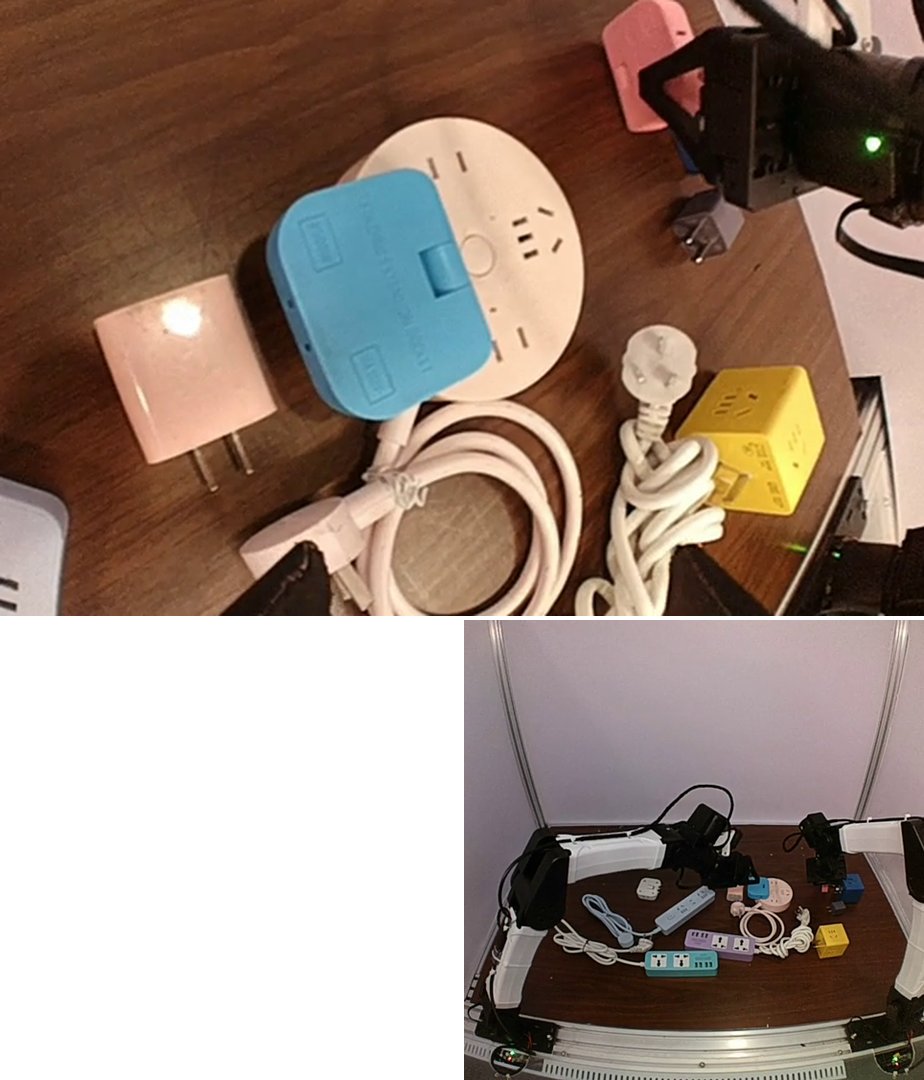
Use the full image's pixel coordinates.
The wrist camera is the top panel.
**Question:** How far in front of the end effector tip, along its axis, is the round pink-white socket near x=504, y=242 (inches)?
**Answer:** 5 in

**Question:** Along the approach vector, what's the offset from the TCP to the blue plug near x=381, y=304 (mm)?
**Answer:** 74 mm

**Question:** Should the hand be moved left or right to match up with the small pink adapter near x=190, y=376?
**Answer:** left

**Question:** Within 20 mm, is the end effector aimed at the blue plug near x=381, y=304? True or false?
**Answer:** false

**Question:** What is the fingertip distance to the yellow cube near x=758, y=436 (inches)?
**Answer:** 8 in

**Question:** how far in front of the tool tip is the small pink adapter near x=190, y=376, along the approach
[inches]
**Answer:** 2 in

